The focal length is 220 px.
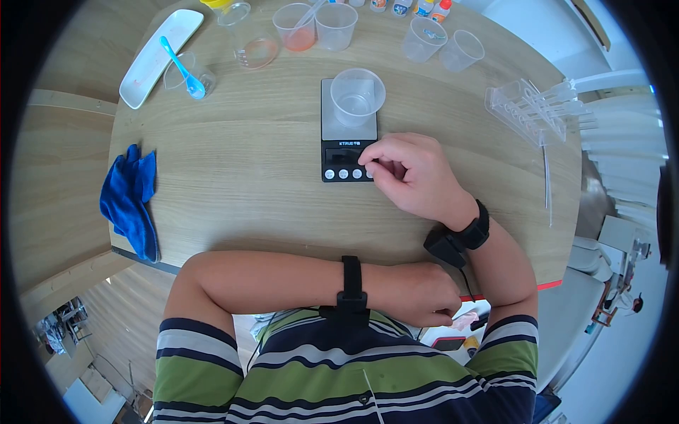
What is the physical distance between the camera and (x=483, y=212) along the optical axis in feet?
0.793

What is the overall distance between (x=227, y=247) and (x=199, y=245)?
5.0cm

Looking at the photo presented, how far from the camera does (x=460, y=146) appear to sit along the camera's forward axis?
10.89 inches

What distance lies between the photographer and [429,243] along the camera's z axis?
27.6 centimetres

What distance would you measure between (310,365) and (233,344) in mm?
102

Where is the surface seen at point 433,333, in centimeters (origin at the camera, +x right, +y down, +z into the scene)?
(34.2, 44.2, 66.7)

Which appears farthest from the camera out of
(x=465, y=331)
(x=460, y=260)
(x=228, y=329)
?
(x=465, y=331)

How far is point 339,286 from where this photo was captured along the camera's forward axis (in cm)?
23.9

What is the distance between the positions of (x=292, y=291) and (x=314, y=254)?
76 mm

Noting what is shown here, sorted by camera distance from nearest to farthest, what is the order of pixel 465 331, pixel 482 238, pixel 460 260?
pixel 482 238, pixel 460 260, pixel 465 331

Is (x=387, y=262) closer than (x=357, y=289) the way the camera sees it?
No

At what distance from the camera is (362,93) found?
235mm

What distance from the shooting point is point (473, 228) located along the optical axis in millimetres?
236

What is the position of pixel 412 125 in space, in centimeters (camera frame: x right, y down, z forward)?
(9.8, -12.4, 27.0)

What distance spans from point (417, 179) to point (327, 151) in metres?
0.114

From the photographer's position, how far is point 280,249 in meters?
0.292

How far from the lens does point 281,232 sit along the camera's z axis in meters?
0.287

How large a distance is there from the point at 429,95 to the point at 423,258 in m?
0.243

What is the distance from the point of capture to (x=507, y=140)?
275 millimetres

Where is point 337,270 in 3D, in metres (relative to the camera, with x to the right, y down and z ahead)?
(-0.005, 0.067, 0.254)

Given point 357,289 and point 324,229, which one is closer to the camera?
point 357,289

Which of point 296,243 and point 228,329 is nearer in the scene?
point 228,329

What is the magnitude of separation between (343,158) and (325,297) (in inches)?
6.55
